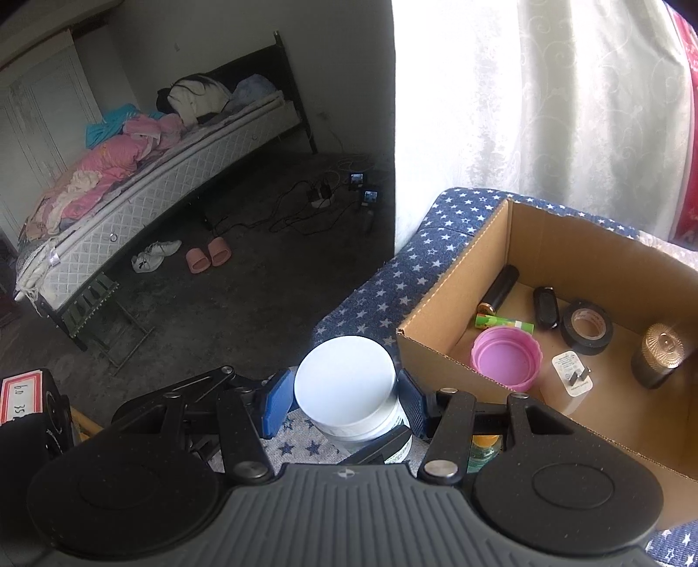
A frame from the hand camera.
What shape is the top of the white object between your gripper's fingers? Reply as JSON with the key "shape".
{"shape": "round"}
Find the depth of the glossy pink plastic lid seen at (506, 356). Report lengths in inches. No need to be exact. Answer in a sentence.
Along the camera's viewing axis, the glossy pink plastic lid seen at (506, 356) is 12 inches out.
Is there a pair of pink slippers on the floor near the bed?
Yes, a pair of pink slippers is on the floor near the bed.
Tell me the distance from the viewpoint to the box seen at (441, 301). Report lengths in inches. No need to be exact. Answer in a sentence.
Seen from the camera, the box seen at (441, 301) lies at a depth of 10 inches.
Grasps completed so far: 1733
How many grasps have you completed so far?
I have completed 1733 grasps so far.
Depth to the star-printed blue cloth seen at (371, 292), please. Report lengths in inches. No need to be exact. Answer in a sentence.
The estimated depth of the star-printed blue cloth seen at (371, 292) from the camera is 17 inches.
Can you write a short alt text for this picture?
A gripper holds a white container beside an open cardboard box of small items, with a bed in the background.
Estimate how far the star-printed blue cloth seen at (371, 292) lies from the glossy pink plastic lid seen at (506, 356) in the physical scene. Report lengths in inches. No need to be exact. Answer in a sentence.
Going straight from the glossy pink plastic lid seen at (506, 356) to the star-printed blue cloth seen at (371, 292) covers 8 inches.
